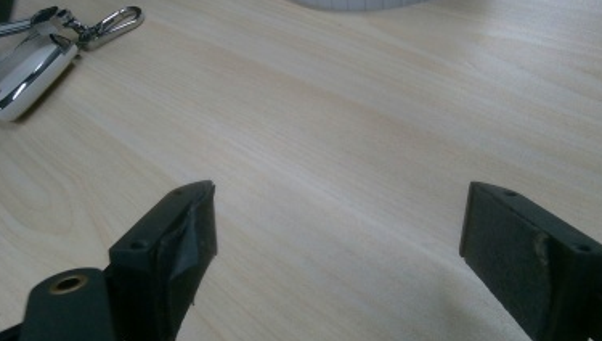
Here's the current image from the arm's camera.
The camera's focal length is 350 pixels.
camera depth of the shiny key fob near (18,73) - 22 cm
real distance point (47,108) to the clasp near (114,23) - 8 cm
deeper of the clasp near (114,23) and point (233,235) - the clasp near (114,23)
lens-to-pale wooden tabletop near (352,129) distance - 16 cm
distance from camera to point (47,108) - 22 cm
further back: point (28,135) or point (543,259) - point (28,135)
point (538,44) compared to point (532,227), nearer - point (532,227)
point (508,219) distance from lens - 8 cm
